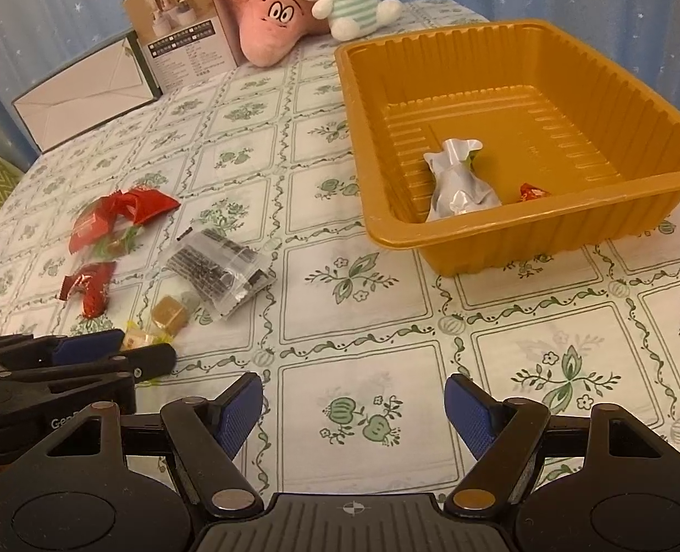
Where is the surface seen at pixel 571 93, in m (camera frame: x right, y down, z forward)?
(0.194, -0.156, 0.284)

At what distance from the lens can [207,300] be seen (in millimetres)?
241

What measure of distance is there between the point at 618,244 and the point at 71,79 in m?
0.73

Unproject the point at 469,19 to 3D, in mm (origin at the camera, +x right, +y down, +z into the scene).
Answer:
(187, -379, 500)

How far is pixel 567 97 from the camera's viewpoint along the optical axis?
0.955 feet

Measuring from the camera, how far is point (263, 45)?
0.48m

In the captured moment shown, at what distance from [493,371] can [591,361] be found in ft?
0.17

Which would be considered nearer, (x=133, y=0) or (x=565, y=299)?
(x=565, y=299)

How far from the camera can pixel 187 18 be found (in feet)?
1.59

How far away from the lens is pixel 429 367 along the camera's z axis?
0.19 m

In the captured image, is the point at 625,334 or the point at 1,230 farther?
the point at 1,230

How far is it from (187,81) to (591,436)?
2.187ft

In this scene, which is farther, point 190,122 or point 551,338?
point 190,122

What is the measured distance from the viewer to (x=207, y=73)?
0.56m

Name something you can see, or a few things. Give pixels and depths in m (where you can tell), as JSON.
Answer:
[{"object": "silver packet", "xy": [459, 183], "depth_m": 0.236}, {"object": "orange tray", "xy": [530, 227]}, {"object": "small red candy", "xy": [533, 193]}]

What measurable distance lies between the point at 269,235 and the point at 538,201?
18.1 centimetres

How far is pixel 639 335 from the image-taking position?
0.559 feet

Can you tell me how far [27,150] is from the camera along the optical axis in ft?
3.58
